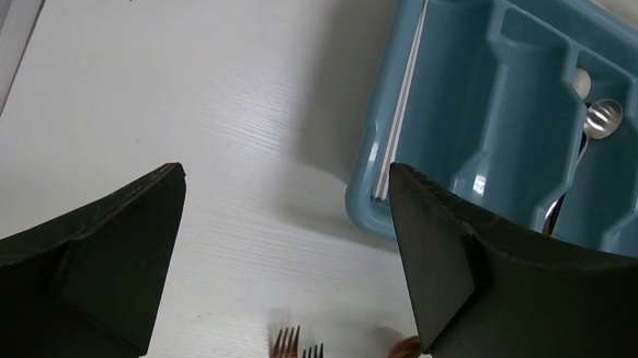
To help someone find the gold fork at pixel (283, 355), should I tell them to look left of the copper spoon at pixel (405, 351) in the image?
A: no
B: yes
B
To stack the copper spoon at pixel (405, 351) on top of the gold fork at pixel (283, 355), which way across the picture must the copper spoon at pixel (405, 351) be moved, right or left?
A: right
B: left
B
